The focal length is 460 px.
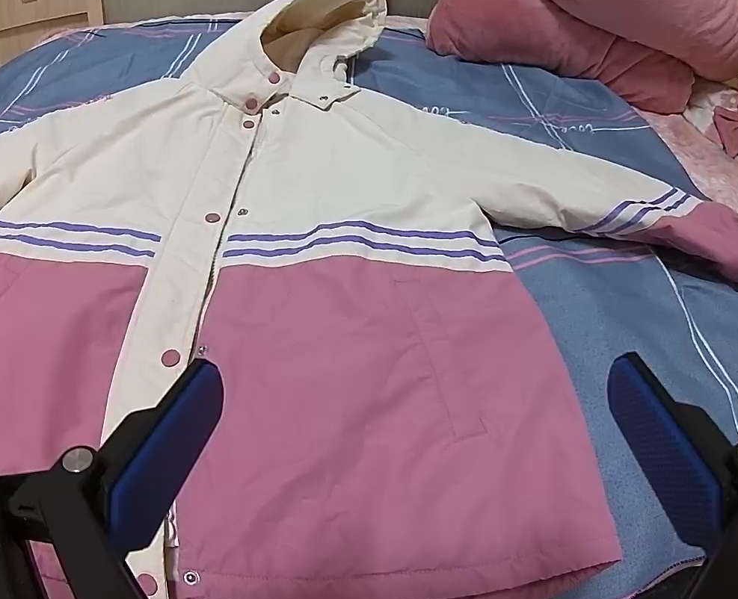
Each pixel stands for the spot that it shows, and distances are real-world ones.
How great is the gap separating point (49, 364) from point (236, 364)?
0.510ft

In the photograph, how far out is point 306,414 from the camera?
11.89 inches

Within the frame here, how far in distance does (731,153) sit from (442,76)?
633 mm

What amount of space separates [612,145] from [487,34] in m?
0.332

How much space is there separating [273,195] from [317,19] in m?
0.420

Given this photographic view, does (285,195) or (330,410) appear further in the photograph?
(285,195)

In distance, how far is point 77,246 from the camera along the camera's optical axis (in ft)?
1.232

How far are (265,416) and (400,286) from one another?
15.1 centimetres

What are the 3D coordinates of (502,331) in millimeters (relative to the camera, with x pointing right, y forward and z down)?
(104, 354, 27)

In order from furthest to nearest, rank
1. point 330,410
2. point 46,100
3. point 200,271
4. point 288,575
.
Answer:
point 46,100
point 200,271
point 330,410
point 288,575

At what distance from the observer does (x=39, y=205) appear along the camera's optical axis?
0.397 metres

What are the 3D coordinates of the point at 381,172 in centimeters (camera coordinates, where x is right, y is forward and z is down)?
(1.3, 47.7, -13.4)

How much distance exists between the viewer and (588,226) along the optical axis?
1.428ft

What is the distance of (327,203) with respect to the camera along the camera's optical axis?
445 millimetres

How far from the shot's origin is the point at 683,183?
570 millimetres

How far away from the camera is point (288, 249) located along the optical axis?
40.2 centimetres

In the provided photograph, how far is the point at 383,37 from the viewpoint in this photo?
0.856 meters

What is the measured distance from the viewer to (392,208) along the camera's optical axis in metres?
0.434

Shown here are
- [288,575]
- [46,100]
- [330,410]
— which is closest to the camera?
[288,575]

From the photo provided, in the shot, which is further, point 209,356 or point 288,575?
point 209,356

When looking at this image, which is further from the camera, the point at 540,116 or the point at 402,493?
the point at 540,116

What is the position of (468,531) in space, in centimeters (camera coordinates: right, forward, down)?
(5.6, 25.4, 14.5)

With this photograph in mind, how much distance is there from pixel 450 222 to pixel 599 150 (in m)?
0.359
